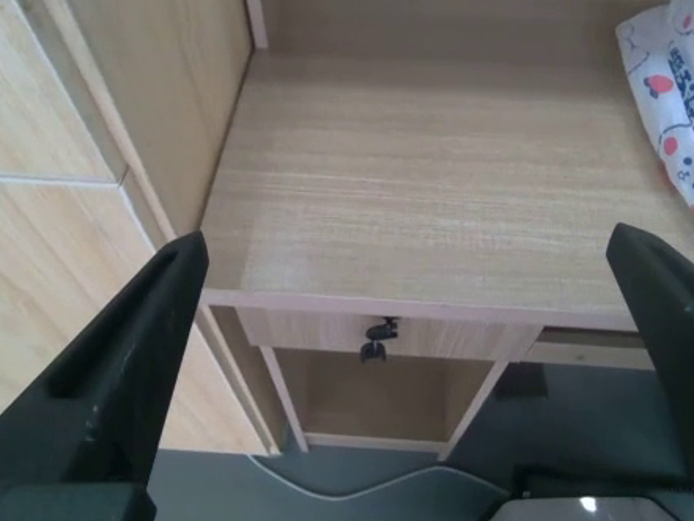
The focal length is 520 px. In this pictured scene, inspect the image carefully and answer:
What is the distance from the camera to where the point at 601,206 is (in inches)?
18.00

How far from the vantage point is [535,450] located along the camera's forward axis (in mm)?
978

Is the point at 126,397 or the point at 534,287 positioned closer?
the point at 126,397

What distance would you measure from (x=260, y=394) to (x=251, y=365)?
0.10 meters

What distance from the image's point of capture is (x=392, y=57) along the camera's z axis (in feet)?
1.86

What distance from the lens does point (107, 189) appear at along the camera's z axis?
33.2 centimetres

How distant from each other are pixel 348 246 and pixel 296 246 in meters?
0.04

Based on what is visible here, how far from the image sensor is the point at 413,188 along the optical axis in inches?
18.34

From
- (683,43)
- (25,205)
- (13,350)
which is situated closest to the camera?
(25,205)

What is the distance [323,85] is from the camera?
0.54 meters

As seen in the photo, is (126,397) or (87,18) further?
(87,18)

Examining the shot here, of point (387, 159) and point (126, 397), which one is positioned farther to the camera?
point (387, 159)

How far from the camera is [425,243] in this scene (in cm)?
43.3

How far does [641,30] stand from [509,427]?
734 millimetres

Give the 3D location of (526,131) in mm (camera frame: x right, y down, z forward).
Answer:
(175, -126, 508)

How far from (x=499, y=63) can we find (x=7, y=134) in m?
0.47

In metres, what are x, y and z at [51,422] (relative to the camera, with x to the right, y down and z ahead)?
(-0.043, 0.024, 0.076)

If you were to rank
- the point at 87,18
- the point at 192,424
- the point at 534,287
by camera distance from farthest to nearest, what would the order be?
the point at 192,424
the point at 534,287
the point at 87,18

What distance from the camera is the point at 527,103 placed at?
1.746 ft

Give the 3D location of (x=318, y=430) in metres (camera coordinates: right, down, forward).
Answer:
(-0.049, 0.292, 0.890)

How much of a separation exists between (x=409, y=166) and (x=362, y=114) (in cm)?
8.1

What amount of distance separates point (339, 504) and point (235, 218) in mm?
678

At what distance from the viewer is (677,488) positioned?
0.93 meters
